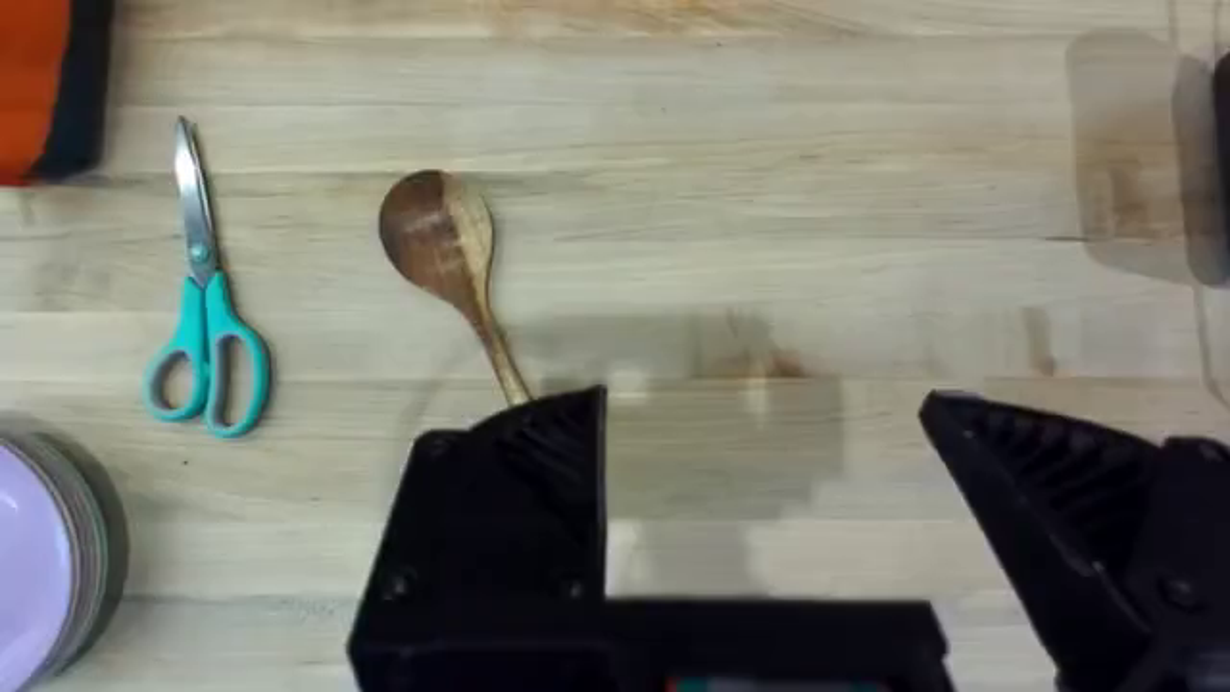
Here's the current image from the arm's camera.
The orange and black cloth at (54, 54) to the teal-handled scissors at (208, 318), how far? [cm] 18.4
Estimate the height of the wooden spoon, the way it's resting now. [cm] 1.9
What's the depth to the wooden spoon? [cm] 44.7
